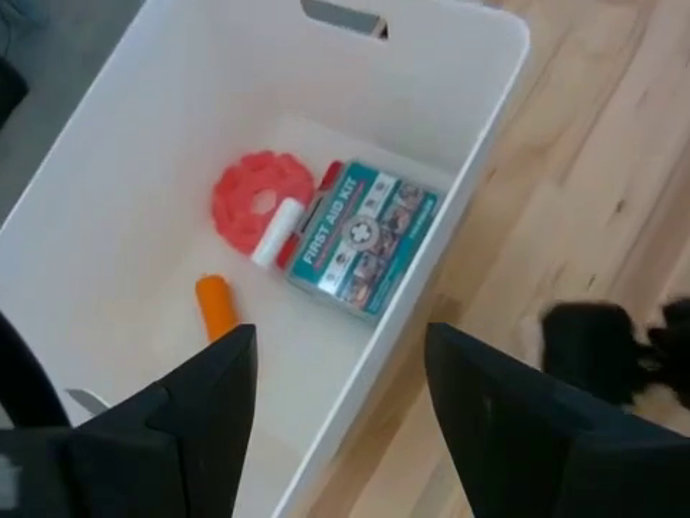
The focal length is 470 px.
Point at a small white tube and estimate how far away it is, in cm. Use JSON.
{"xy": [276, 235], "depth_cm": 47.9}
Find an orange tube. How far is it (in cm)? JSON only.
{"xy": [214, 305], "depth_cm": 49.9}
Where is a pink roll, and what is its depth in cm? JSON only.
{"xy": [256, 194], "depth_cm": 51.3}
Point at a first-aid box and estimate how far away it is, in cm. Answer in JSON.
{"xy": [360, 236], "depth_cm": 45.3}
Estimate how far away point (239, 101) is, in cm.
51.9
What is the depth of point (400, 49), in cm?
36.6
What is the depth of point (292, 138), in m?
0.549
